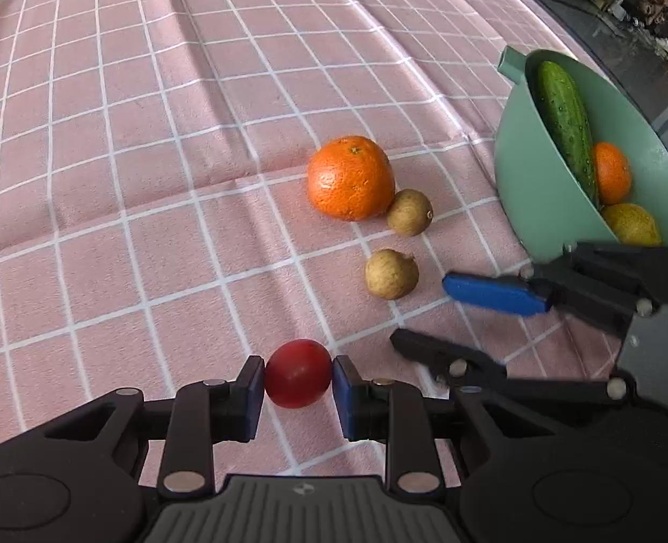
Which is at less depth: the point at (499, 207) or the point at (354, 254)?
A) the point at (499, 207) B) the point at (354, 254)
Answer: B
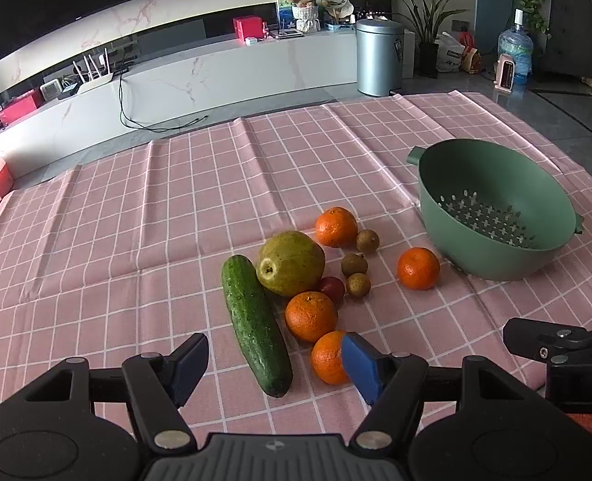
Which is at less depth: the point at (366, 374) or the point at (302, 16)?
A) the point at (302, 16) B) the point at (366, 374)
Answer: B
